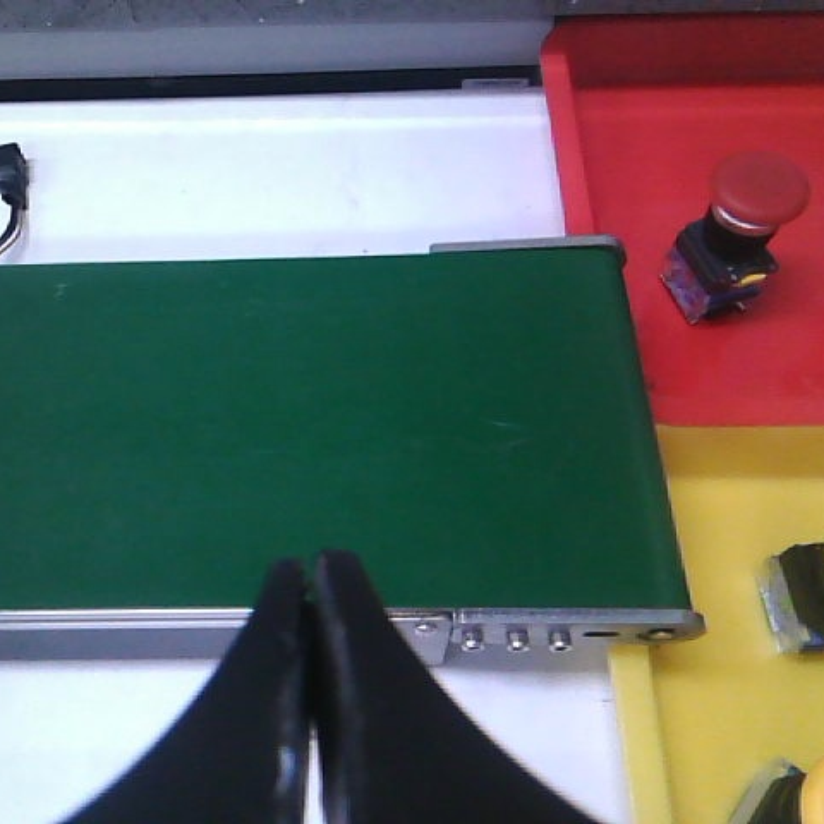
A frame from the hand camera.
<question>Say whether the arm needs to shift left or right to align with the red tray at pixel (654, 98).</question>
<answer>right</answer>
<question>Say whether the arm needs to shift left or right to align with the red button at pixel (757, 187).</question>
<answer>right</answer>
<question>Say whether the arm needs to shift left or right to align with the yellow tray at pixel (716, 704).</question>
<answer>right</answer>
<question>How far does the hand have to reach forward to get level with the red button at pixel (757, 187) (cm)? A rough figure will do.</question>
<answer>25 cm</answer>
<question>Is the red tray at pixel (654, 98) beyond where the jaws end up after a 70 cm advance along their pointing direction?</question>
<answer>no</answer>
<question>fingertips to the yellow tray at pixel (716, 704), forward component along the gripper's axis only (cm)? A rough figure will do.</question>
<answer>16 cm</answer>
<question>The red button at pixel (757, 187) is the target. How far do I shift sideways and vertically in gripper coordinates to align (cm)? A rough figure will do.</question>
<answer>right 18 cm / up 3 cm</answer>
